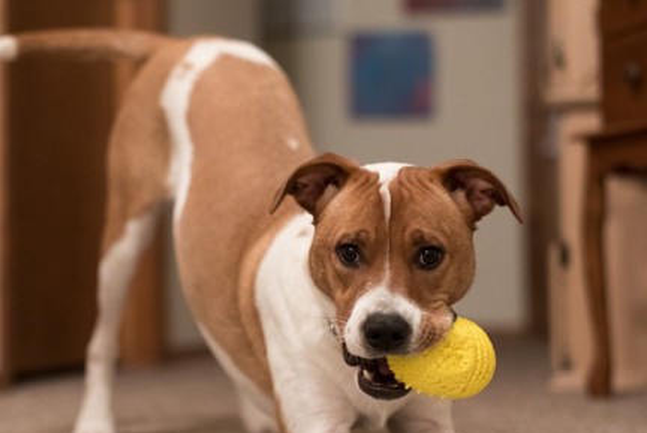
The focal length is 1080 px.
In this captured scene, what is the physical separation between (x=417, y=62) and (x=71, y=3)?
2.32 m

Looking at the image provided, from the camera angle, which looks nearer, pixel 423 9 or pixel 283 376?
pixel 283 376

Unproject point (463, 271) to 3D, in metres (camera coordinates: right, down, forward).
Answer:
(0.23, 0.09, 1.79)

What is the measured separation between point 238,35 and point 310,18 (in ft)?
2.57

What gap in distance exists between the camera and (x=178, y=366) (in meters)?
4.62

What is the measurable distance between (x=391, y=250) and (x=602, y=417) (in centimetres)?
124

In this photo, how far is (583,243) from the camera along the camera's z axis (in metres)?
3.21

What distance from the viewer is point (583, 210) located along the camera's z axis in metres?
3.23

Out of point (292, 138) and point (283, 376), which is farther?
point (292, 138)

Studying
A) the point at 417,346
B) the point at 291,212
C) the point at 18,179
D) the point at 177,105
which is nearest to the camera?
the point at 417,346

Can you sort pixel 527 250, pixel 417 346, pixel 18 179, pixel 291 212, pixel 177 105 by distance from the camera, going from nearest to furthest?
pixel 417 346
pixel 291 212
pixel 177 105
pixel 18 179
pixel 527 250

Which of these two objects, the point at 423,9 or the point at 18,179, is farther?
the point at 423,9

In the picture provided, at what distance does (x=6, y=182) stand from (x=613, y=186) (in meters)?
2.08

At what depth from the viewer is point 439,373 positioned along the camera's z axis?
166cm

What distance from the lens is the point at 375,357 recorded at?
167 cm

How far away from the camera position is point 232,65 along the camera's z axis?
256cm

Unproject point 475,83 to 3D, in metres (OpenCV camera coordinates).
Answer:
(0.84, -0.74, 6.01)

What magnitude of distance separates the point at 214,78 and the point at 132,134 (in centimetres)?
28

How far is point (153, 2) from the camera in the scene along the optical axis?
4.63 m

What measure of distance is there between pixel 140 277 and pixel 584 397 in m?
2.12

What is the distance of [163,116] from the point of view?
2.59 metres

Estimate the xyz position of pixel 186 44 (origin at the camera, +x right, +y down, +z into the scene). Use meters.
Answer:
(-0.34, -0.43, 2.70)

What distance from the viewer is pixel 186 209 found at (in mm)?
2426
